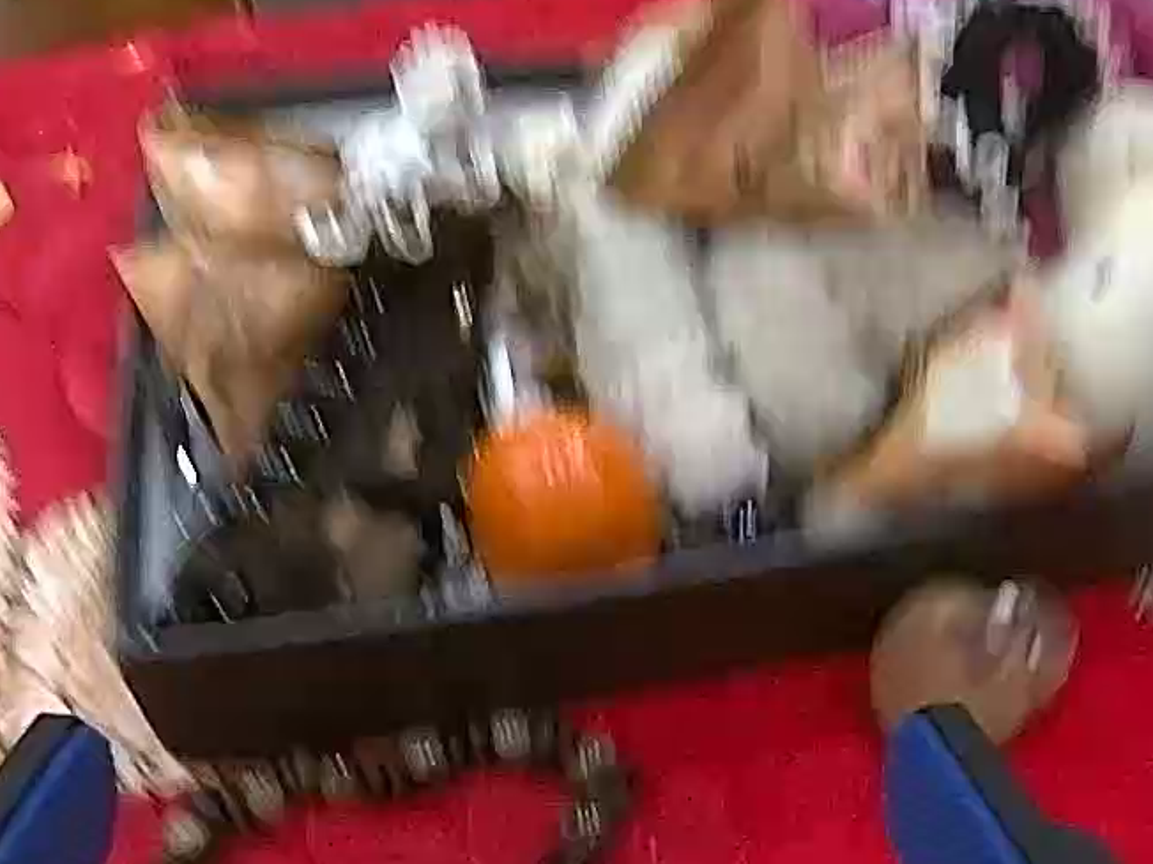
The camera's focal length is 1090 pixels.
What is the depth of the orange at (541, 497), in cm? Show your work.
Actual size ~ 3.5 cm
Edges: (468, 509), (653, 479)
Apparent size = sqrt((653 - 468)**2 + (509 - 479)**2) = 187 px
Depth = focal length * actual size / apparent size = 1090 * 3.5 / 187 = 20.4 cm
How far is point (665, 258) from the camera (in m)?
0.22
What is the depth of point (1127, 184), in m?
0.23
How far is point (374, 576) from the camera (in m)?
0.20
